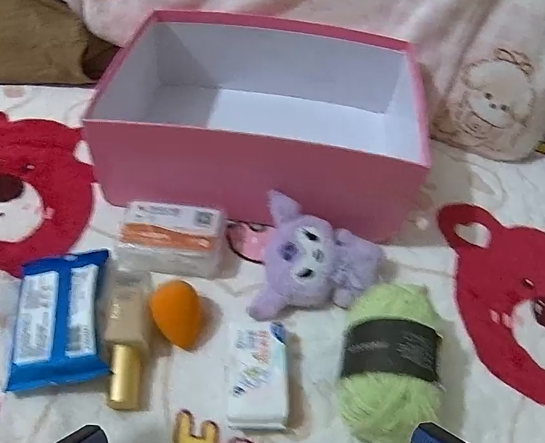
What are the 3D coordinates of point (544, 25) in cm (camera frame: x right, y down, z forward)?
(30.7, -24.1, 45.7)

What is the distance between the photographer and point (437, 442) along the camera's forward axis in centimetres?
11.0

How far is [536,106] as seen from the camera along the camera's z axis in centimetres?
50.4

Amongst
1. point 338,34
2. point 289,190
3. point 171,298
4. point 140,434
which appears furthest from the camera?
point 338,34

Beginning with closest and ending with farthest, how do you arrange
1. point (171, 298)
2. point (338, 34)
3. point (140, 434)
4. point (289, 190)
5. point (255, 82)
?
1. point (140, 434)
2. point (171, 298)
3. point (289, 190)
4. point (338, 34)
5. point (255, 82)

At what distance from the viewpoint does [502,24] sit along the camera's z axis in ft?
1.556

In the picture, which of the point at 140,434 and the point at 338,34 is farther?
the point at 338,34

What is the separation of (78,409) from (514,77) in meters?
0.553

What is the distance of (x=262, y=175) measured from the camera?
395 millimetres

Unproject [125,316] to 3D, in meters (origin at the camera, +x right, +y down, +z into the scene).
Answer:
(-0.112, 0.070, 0.349)

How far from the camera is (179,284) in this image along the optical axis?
36.4 centimetres

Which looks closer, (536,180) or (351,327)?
(351,327)

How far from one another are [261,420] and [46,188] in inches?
12.60

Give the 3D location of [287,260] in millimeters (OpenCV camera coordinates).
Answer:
(12, 31, 387)

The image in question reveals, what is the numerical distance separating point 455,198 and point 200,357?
0.318 m

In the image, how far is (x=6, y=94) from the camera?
54.9 centimetres

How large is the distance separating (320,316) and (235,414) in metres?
0.117

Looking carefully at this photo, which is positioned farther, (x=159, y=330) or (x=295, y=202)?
(x=295, y=202)

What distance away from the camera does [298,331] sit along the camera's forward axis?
38.0 centimetres

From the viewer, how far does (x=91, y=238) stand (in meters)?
0.423

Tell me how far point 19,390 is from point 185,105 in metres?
0.360

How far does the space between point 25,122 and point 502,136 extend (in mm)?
566

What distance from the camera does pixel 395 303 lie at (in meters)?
0.328
